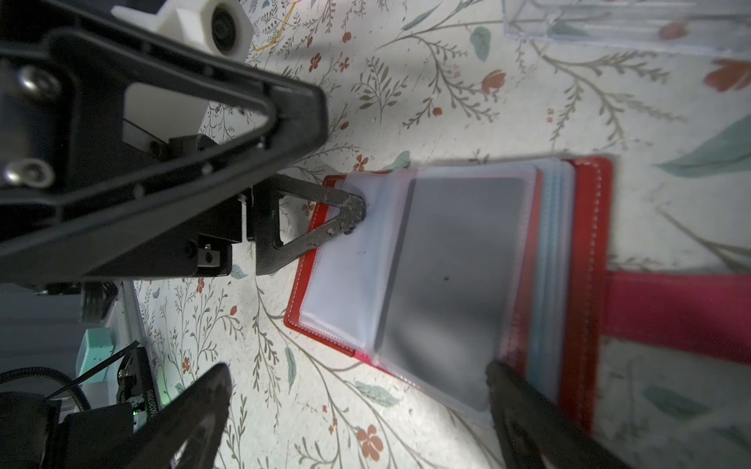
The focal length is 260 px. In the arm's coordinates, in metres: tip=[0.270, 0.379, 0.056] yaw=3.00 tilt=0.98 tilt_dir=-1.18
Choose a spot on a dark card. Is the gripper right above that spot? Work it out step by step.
Dark card: at (459, 263)
Going straight down, the gripper lands at: (410, 369)
Offset right in the image: about 0.027 m
Offset up in the image: about 0.043 m
Image right, in the arm's axes = (cos(yaw), sin(yaw)) = (cos(3.00), sin(3.00)) = (-0.990, 0.141)
Image up, in the arm's axes = (-sin(yaw), cos(yaw)) = (-0.141, -0.990)
Move = offset right * image right + offset up * image up = 0.027 * (-0.990, 0.141) + 0.043 * (-0.141, -0.990) = (-0.033, -0.039) m
Target = tip + move = (0.270, 0.379) + (-0.033, -0.039) = (0.237, 0.340) m
Distance to move = sqrt((-0.033)^2 + (-0.039)^2) = 0.051 m
Lined up (within 0.02 m)? 0.051 >= 0.02, so no
